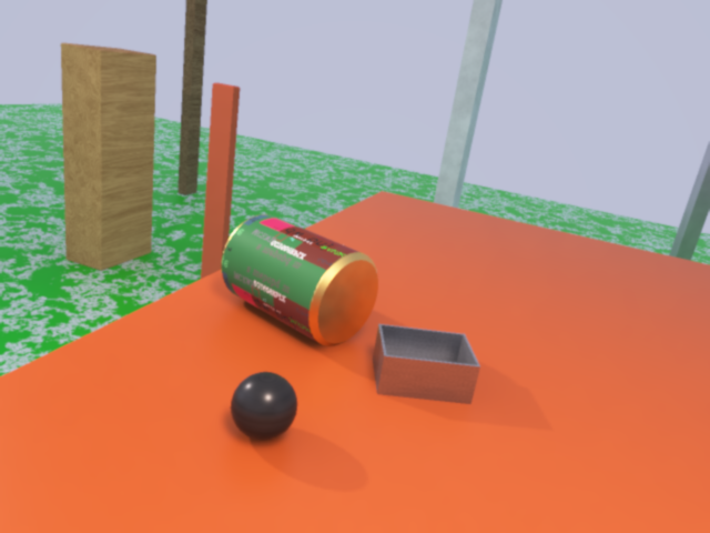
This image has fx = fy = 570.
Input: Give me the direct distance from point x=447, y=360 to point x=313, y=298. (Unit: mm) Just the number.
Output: 112
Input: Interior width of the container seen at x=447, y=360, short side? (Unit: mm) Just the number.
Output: 44
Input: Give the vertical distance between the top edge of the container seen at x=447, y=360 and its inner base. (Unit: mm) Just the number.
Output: 27
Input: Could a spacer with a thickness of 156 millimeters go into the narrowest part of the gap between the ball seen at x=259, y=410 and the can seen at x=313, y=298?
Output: no
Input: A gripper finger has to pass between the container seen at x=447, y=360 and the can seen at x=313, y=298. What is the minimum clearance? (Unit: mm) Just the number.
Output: 26
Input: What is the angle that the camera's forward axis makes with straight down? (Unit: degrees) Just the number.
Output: 70
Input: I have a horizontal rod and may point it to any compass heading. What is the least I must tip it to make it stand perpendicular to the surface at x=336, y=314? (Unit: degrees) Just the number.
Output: 0
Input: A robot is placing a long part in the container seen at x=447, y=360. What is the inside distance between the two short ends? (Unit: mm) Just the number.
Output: 61
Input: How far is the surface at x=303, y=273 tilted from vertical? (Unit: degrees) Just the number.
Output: 34
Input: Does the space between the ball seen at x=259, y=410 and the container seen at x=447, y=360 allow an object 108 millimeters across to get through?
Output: no
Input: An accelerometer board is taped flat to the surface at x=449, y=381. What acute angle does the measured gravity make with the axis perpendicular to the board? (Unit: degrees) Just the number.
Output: 90
